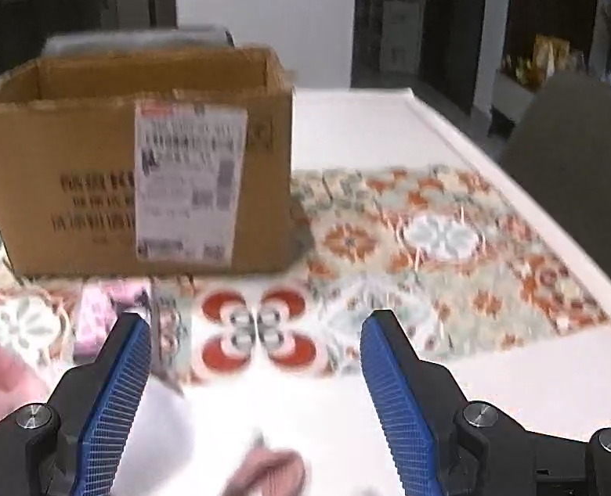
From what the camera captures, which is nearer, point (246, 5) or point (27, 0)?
point (246, 5)

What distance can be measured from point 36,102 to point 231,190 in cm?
22.8

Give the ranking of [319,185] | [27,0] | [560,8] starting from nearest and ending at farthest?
1. [319,185]
2. [560,8]
3. [27,0]

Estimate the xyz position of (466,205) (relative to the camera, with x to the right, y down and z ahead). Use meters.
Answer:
(0.170, -0.042, 0.488)

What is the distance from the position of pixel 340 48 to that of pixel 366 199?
119.3 centimetres

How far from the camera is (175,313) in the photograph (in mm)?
339

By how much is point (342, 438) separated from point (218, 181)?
0.610ft

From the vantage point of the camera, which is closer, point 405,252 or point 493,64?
point 405,252

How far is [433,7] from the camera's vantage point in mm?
3133

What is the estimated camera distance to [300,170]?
53.4cm

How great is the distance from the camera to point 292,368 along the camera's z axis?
306 millimetres

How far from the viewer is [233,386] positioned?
290 mm

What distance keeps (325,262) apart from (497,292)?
0.15 meters

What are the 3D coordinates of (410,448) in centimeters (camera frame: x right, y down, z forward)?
(1.9, 3.6, 7.9)

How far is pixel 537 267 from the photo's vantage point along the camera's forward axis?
0.40 metres

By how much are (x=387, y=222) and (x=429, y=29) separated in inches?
131.11

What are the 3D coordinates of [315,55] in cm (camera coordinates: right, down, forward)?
(4.1, -63.3, 151.4)

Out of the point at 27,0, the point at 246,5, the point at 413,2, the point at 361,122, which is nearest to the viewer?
the point at 361,122

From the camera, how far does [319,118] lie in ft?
2.21

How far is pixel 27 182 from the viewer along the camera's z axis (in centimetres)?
30.0

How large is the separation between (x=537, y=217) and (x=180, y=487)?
420 mm

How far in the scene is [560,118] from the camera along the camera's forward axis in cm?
54.8

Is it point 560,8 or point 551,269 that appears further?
point 560,8
